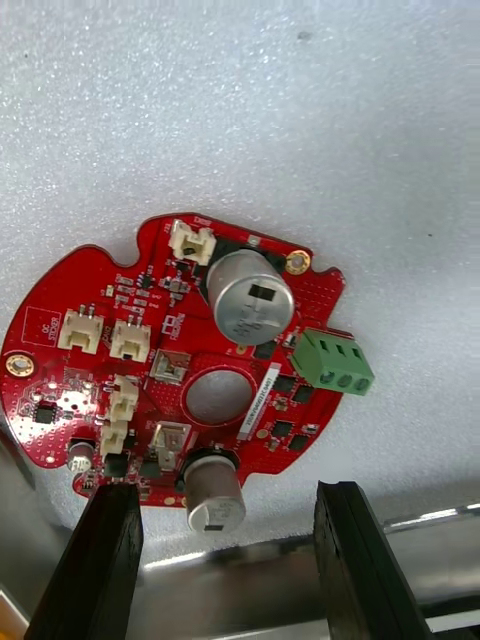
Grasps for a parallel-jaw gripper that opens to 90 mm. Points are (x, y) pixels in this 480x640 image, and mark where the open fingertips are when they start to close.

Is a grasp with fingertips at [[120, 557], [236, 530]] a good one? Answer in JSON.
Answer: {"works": false, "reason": "misses"}

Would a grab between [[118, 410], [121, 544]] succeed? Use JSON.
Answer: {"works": false, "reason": "misses"}

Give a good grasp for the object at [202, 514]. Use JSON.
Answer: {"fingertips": [[145, 492], [272, 464]]}

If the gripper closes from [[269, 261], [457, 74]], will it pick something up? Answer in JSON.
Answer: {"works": false, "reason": "finger_hits_object"}

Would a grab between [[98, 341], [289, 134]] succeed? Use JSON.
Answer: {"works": false, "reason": "slips"}

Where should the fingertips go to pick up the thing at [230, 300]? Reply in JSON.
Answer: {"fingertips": [[167, 331], [288, 205]]}

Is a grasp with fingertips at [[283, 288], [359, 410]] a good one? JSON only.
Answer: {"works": false, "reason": "blocked"}

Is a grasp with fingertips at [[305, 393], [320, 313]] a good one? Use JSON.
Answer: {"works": true}

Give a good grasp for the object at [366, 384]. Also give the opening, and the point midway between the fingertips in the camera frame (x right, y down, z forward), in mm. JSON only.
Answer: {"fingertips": [[312, 403], [343, 298]], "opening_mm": 33, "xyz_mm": [25, 12, 103]}

